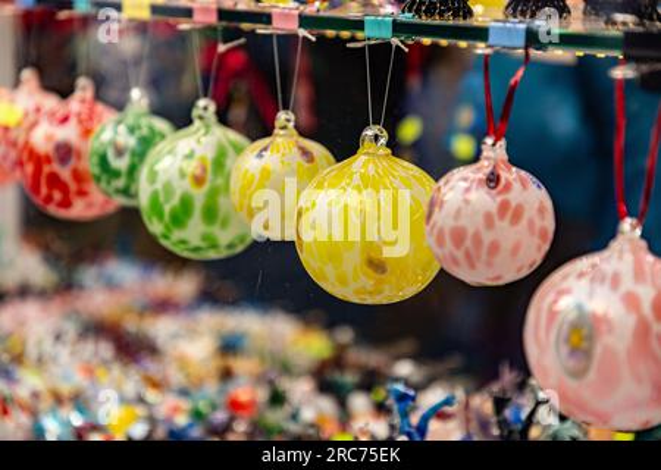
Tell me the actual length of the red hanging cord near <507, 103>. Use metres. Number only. 0.053
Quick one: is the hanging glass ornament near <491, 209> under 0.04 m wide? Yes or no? no
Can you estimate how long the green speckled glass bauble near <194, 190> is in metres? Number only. 0.097
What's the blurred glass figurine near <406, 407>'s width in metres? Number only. 0.042
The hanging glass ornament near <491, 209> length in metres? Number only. 0.126
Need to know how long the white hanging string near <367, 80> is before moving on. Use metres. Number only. 0.050
